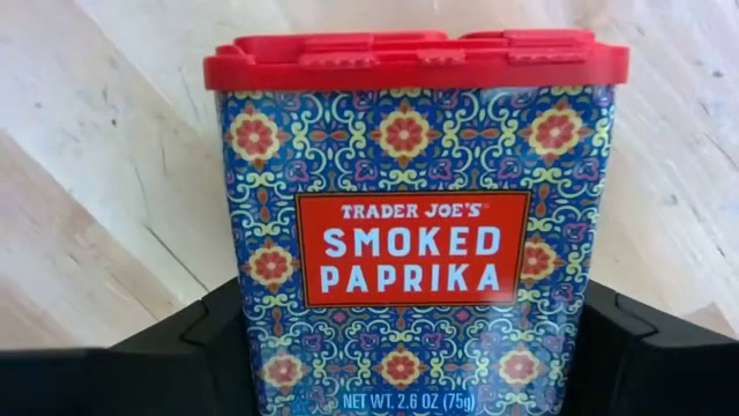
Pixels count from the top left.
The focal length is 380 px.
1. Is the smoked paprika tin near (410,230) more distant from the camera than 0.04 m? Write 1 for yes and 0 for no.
1
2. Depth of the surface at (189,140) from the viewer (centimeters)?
10.8 cm
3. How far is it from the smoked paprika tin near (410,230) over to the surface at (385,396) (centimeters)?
3.5 cm
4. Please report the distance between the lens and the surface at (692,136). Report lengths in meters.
0.096 m
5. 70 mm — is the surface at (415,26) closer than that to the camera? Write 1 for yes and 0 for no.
0
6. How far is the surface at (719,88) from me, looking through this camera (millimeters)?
92 mm
